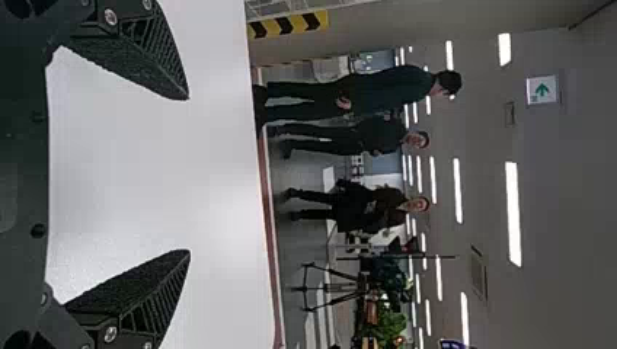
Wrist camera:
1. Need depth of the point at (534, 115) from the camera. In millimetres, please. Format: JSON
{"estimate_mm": 3251}
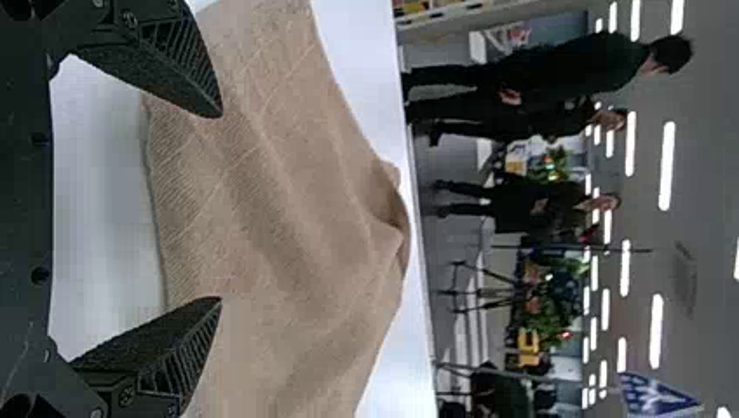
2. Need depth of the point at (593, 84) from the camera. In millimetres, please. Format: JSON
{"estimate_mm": 2146}
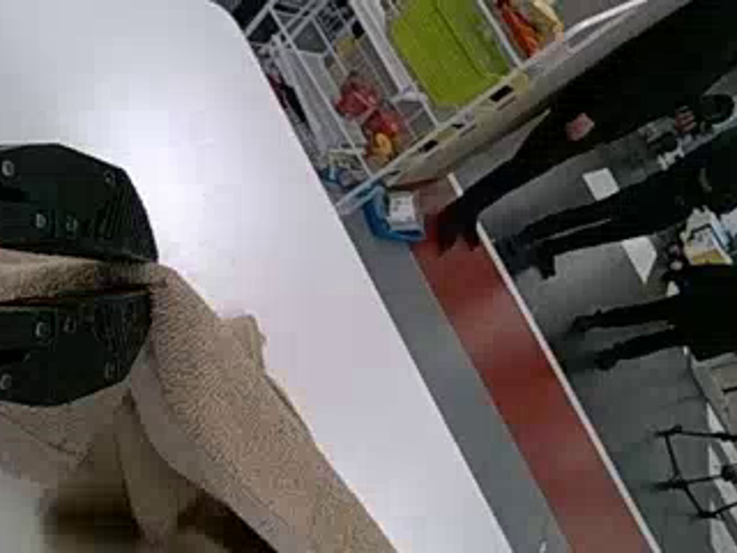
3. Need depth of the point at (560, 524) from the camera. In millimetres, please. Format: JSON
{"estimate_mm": 2374}
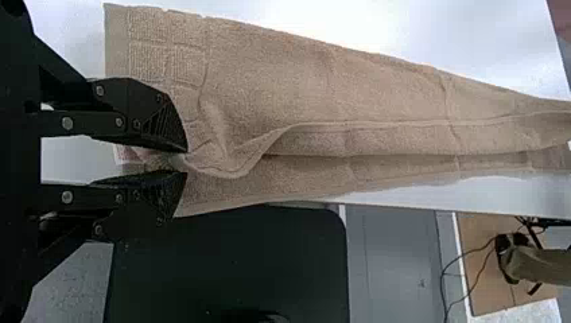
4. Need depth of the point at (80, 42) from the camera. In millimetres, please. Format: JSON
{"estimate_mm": 214}
